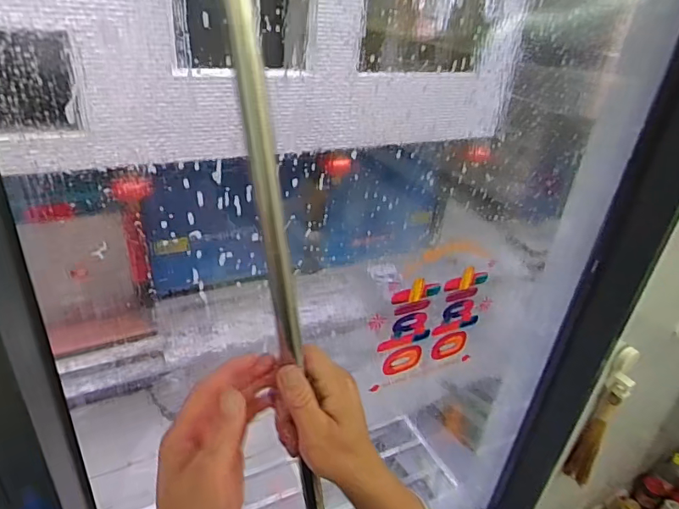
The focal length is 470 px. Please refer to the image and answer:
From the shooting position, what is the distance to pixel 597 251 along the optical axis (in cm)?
99.1

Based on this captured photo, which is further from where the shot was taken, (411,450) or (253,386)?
(411,450)

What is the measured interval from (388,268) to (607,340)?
658 millimetres

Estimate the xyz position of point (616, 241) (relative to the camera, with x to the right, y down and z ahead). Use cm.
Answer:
(56.2, -2.6, 95.9)

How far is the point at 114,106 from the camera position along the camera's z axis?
0.446 metres

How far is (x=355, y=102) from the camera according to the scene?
0.548 metres

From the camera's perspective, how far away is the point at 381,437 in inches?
79.82

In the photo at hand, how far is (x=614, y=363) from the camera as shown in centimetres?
107.6

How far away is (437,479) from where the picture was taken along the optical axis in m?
1.873

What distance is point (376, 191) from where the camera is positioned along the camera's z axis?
24.59 inches

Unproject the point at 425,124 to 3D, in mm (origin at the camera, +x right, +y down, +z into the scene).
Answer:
(110, -167, 610)

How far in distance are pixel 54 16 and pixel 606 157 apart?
91.5cm

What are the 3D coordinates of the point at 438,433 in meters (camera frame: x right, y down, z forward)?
(0.370, 0.667, 1.767)

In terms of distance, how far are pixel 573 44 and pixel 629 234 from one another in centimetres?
44.6

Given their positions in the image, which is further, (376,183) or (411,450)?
(411,450)

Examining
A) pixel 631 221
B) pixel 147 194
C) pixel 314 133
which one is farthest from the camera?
pixel 631 221

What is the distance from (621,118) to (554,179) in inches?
8.25

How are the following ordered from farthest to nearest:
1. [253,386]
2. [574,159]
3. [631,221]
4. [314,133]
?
[631,221]
[574,159]
[314,133]
[253,386]

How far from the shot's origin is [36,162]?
427mm

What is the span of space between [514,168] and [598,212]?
35.2 cm

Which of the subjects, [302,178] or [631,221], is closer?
[302,178]

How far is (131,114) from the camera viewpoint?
453mm

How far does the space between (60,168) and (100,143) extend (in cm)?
4.2
